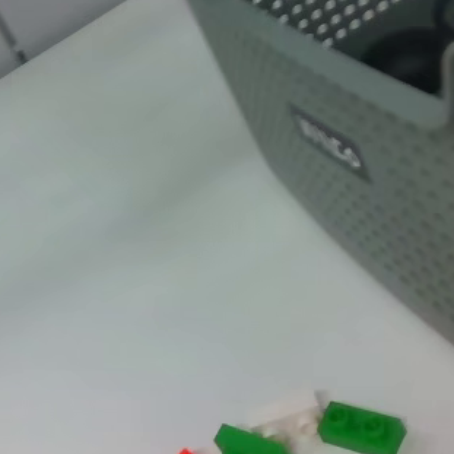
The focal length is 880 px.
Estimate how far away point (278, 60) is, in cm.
34.7
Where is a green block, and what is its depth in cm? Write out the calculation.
Pixel: (364, 431)
Endpoints: (322, 419), (400, 442)
Apparent size = √((400 - 322)² + (442 - 419)²) = 81 px
Actual size ≈ 3.2 cm
Depth = focal length × actual size / apparent size = 880 × 3.2 / 81 = 34.8 cm
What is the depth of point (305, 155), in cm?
39.8
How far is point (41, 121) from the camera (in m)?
0.70
